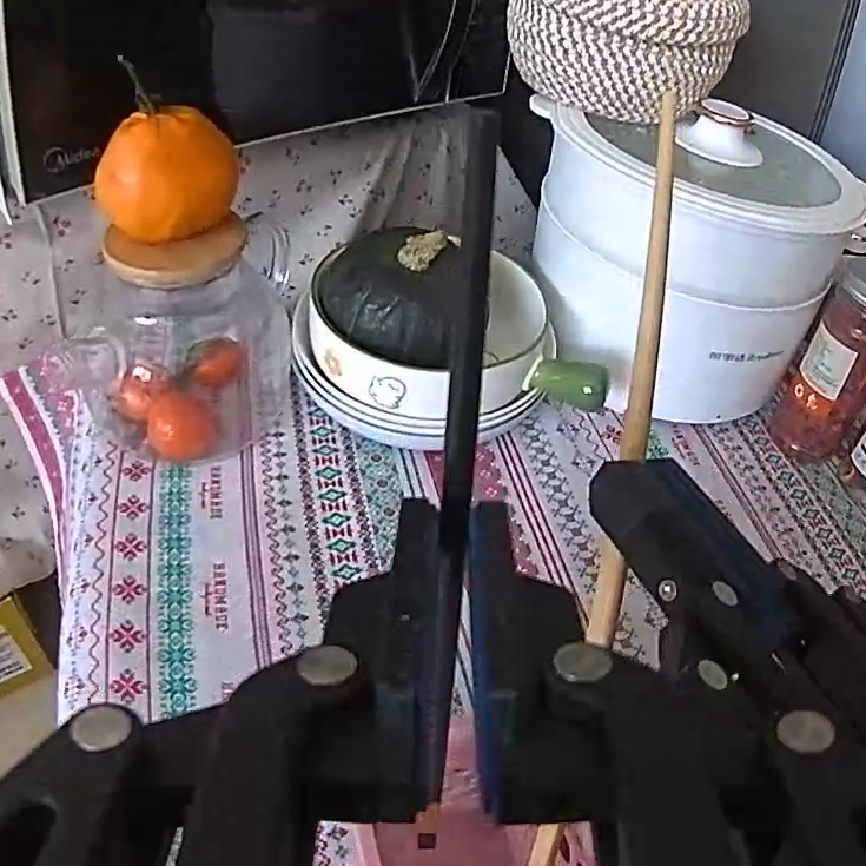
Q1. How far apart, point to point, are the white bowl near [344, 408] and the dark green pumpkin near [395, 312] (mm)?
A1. 65

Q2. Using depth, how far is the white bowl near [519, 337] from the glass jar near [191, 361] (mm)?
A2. 205

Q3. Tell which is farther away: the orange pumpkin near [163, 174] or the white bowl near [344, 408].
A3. white bowl

